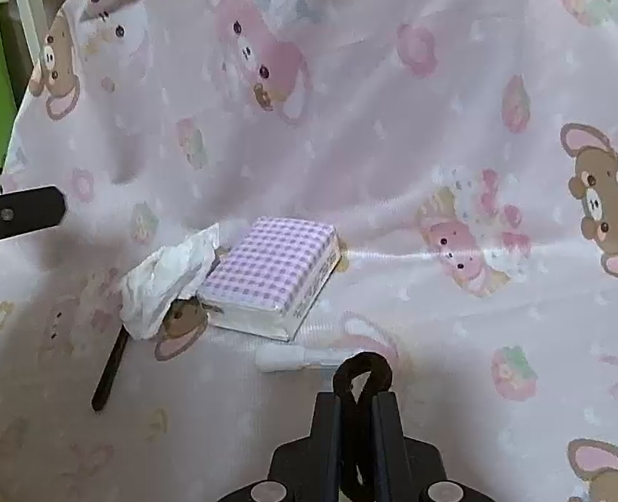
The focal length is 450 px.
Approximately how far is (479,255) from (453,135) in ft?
0.25

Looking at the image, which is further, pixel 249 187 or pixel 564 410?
pixel 249 187

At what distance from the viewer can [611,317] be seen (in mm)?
195

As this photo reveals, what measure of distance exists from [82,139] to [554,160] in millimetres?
324

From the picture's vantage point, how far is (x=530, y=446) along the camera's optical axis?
15.1 cm

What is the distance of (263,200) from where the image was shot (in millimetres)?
275

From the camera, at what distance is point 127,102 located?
0.28 metres

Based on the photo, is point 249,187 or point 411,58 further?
point 249,187

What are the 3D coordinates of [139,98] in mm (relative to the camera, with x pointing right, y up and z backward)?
(-113, 102, -271)

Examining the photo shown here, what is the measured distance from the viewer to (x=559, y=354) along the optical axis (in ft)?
0.61

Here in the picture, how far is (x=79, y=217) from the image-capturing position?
321 mm

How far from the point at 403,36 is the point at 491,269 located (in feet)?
0.45

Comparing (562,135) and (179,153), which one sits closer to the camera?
(562,135)

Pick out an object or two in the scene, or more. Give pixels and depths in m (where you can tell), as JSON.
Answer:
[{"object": "black hair tie", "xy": [365, 363]}, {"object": "small white tube", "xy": [294, 357], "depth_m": 0.210}, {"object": "pink bear-print sheet", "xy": [429, 90], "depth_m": 0.209}, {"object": "black stick", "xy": [109, 374], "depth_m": 0.225}, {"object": "crumpled white tissue", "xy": [170, 279], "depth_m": 0.254}, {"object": "purple-checked tissue pack", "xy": [276, 265], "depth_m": 0.235}]

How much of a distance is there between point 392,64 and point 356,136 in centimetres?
4.4

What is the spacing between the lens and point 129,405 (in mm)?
208

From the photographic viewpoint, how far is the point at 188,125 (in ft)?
0.87

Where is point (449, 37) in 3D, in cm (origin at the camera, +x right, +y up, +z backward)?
(6.5, 10.6, -19.4)
